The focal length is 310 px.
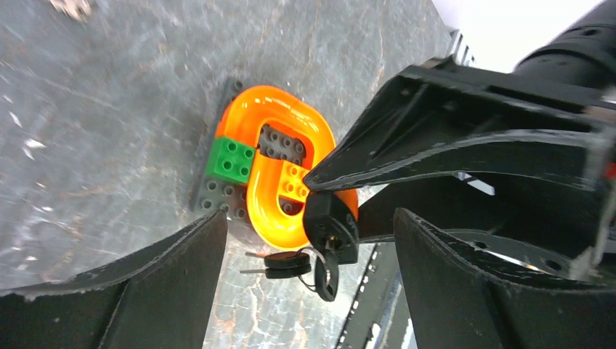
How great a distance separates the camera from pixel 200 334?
11.2 cm

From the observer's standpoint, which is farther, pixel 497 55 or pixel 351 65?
pixel 497 55

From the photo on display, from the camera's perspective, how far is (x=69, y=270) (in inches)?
8.11

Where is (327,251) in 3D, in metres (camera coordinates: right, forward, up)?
(0.007, 0.156, -0.038)

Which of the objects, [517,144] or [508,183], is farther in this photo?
[508,183]

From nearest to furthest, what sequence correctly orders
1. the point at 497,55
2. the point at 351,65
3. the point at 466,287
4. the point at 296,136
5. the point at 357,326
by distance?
the point at 466,287, the point at 296,136, the point at 357,326, the point at 351,65, the point at 497,55

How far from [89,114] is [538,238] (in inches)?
11.15

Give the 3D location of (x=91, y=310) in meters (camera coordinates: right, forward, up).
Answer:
(-0.041, 0.057, -0.025)

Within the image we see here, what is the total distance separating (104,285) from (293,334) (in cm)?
28.7

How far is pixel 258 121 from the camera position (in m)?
0.280

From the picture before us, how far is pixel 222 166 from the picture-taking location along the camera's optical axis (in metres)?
0.247

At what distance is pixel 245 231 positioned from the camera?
0.955 feet

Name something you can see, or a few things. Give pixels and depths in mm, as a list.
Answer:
- tiny black-headed key (285, 259): 159 mm

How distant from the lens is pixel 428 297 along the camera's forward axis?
10.3cm

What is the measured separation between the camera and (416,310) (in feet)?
0.375

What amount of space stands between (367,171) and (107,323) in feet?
0.378

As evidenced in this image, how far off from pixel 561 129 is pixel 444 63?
69 millimetres

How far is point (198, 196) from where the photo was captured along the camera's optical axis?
0.839 feet
